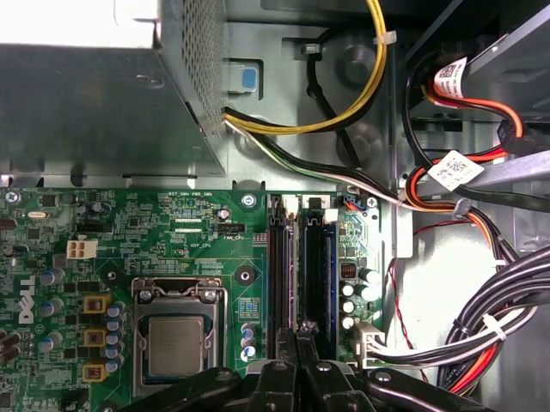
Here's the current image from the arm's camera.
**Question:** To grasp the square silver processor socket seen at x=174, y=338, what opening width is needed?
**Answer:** 0.03 metres.

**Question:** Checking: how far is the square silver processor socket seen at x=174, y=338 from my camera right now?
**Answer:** 0.19 metres.

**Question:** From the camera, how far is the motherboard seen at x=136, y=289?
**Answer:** 0.19 metres.

